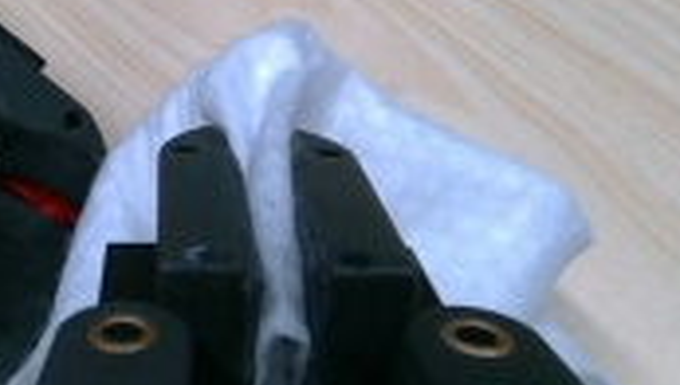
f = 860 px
In camera coordinates, point (485, 100) has a depth of 7.4 inches.
For point (646, 29) versus point (159, 347), closer to the camera is point (159, 347).
Taking depth into account, point (347, 269) and point (583, 320) are 3.9 inches apart.
The 3D distance between point (646, 29) and point (159, 347) comes to 6.6 inches.
In this image, the depth of point (347, 115) is roughly 4.0 inches.
